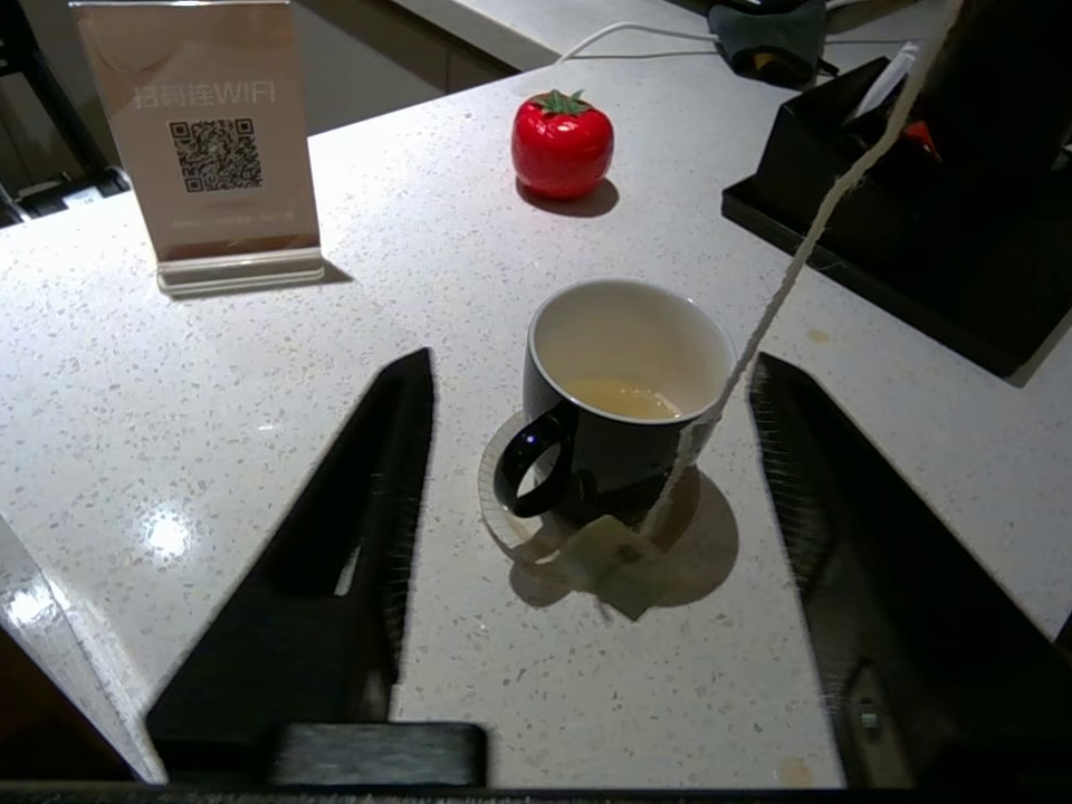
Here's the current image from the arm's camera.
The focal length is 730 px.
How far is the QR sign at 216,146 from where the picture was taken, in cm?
about 41cm
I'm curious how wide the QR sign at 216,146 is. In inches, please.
about 2in
